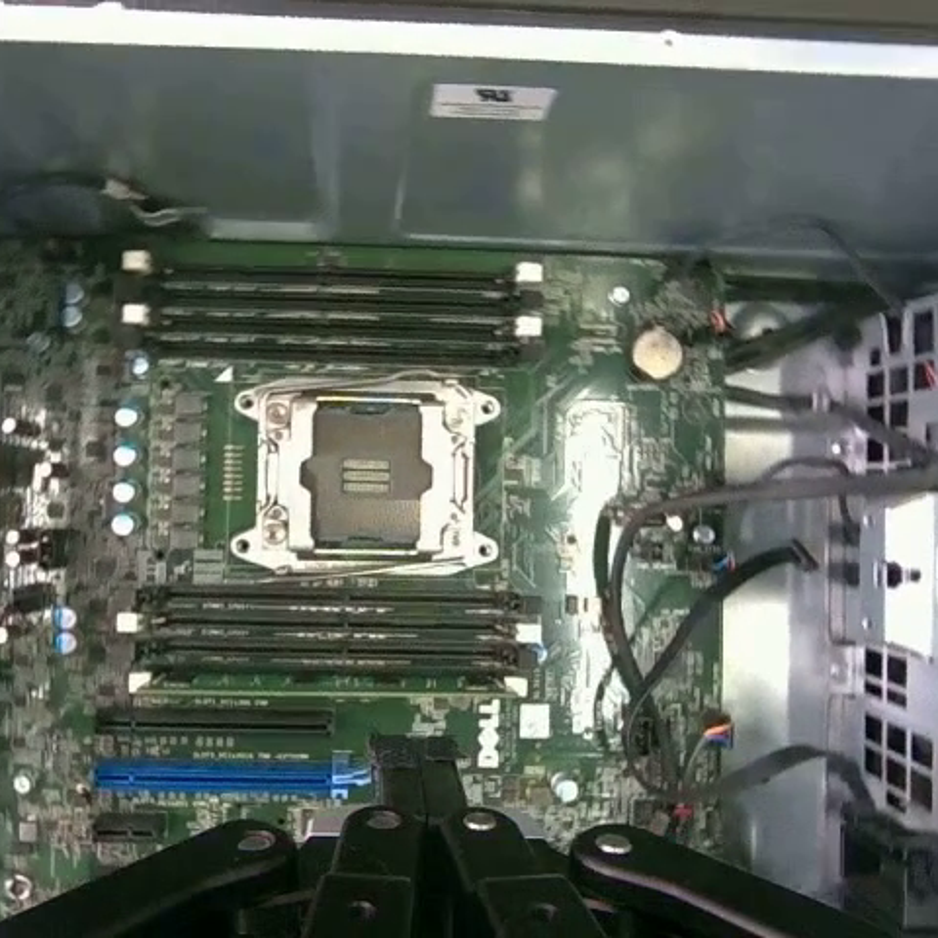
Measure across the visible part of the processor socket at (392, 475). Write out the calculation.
Physical size: about 8.4 cm
Edge pixels: (257, 474), (474, 477)
Apparent size = sqrt((474 - 257)^2 + (477 - 474)^2) = 217 px
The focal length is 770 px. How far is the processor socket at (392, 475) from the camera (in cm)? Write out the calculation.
Depth = focal length * physical size / apparent size = 770 * 8.4 / 217 = 29.8 cm
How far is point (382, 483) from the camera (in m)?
0.302
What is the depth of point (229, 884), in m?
0.090
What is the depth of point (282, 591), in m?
0.298
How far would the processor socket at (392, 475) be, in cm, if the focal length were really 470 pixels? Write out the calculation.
Depth = focal length * physical size / apparent size = 470 * 8.4 / 217 = 18.2 cm
